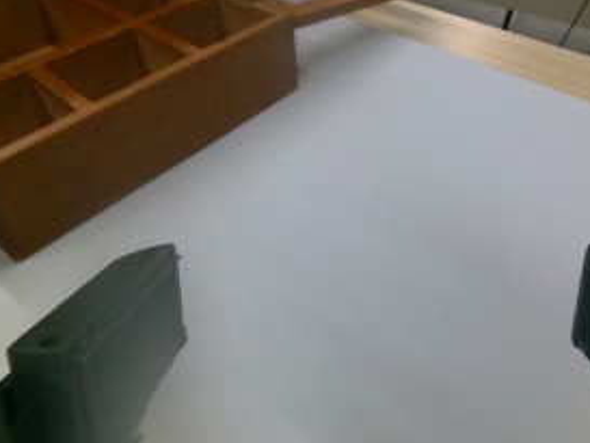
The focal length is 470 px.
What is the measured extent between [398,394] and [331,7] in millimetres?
242

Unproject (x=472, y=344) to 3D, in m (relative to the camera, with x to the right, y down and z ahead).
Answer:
(0.070, 0.049, 0.178)

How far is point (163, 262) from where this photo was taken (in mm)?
89

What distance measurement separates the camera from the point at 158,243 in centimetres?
23.2

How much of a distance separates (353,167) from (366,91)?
0.256ft

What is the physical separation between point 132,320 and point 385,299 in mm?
137

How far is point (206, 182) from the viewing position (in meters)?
0.259

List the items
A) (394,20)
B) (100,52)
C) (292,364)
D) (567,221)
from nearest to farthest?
1. (292,364)
2. (567,221)
3. (100,52)
4. (394,20)

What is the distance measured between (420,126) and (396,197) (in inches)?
2.55

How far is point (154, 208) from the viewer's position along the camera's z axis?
0.818 feet

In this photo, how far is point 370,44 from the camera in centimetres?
35.3

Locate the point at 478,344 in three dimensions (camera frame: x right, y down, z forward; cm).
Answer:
(7.2, 4.9, 17.8)

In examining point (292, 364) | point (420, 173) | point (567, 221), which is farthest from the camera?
point (420, 173)

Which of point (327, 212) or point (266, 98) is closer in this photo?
point (327, 212)

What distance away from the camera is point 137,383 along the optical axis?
7.9cm

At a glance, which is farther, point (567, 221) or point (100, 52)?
point (100, 52)

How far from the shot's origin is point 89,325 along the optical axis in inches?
2.70

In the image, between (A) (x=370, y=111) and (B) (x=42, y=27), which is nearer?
(A) (x=370, y=111)

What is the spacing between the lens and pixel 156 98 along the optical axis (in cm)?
24.1

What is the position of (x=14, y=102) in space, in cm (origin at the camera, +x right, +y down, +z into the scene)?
(-14.4, -6.1, 25.6)

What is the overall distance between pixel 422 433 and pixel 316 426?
1.46 inches

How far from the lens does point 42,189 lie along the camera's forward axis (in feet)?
0.725

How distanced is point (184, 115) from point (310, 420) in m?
0.171
